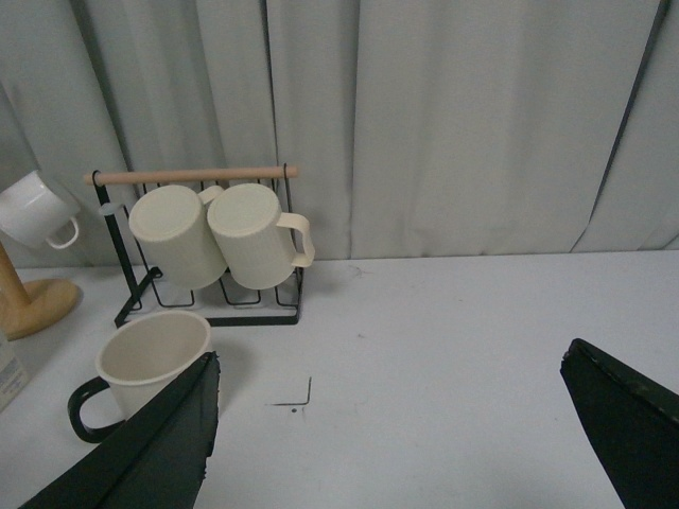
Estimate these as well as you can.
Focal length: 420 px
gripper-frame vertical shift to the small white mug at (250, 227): 0.114 m down
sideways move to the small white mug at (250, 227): 0.098 m left
